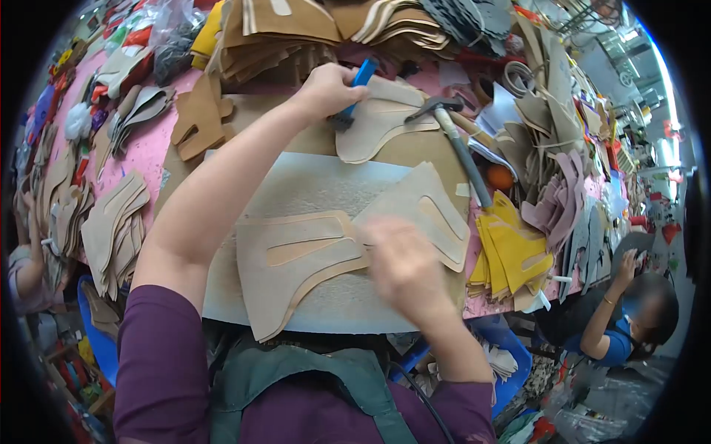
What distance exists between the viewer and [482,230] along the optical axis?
36.6 cm

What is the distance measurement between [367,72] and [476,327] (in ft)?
2.303

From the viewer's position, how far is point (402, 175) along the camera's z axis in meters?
0.324

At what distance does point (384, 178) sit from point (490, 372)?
13.97 inches

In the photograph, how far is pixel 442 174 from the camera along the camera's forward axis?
368 millimetres

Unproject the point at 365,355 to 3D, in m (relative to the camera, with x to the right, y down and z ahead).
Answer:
(0.018, 0.189, 0.295)

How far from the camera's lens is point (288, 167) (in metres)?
0.301

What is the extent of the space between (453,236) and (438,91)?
31.6 cm

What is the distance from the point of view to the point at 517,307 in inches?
15.87

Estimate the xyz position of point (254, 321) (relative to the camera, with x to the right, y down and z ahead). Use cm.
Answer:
(-14.3, 14.0, 28.7)

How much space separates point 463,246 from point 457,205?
73 millimetres

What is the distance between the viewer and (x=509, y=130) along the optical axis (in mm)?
351

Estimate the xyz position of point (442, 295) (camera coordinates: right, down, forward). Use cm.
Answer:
(10.4, 8.1, 24.2)

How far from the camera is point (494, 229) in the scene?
1.181 feet

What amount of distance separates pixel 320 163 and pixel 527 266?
43.3cm

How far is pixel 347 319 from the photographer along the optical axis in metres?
0.312

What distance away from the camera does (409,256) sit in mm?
237

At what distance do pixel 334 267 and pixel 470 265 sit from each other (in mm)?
280
